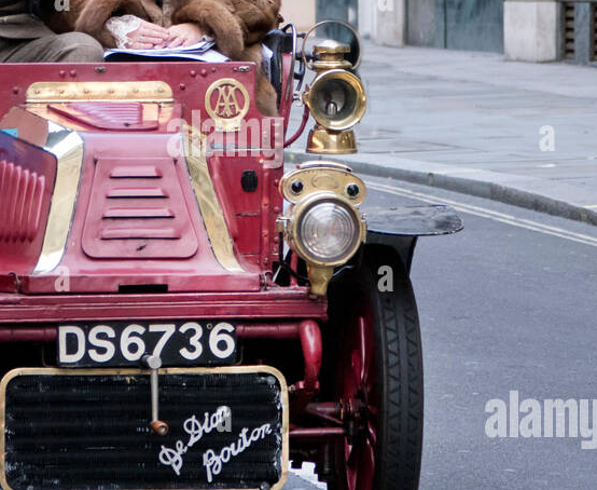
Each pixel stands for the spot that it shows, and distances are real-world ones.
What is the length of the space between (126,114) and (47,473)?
1.01 m

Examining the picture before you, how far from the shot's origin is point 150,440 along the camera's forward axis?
5191 millimetres

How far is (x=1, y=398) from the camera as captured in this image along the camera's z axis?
514 cm

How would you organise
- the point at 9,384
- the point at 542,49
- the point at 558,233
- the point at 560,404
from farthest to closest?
the point at 542,49 → the point at 558,233 → the point at 560,404 → the point at 9,384

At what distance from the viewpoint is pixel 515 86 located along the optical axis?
862 inches

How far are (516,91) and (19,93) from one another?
52.0 ft

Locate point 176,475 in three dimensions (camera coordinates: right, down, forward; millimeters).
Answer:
(-278, 523, 5211)

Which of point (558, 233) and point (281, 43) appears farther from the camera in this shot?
point (558, 233)

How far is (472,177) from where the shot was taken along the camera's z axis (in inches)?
563

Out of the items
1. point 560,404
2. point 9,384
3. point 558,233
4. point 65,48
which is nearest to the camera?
point 9,384

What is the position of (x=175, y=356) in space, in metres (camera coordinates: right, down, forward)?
(-0.28, 0.25, 5.22)

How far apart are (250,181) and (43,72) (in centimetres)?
60

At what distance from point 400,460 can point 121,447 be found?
2.11 feet

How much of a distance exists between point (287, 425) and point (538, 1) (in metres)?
20.0

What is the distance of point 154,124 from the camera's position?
225 inches

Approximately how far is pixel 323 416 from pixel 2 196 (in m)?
0.95

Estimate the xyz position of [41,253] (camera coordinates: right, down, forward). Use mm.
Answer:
(-605, 19, 5376)

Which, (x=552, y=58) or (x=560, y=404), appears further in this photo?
(x=552, y=58)

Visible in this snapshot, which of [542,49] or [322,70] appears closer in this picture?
[322,70]

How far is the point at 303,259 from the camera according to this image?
5.47 metres

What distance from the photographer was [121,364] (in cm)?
519

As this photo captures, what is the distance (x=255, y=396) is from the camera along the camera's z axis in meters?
5.24

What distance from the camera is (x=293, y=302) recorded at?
5.34 meters
